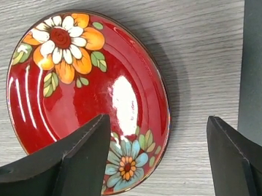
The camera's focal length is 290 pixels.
Question: How far would the fingers have to move in a straight line to touch the red floral plate at x=85, y=95? [inches]
Answer: Roughly 4.5 inches

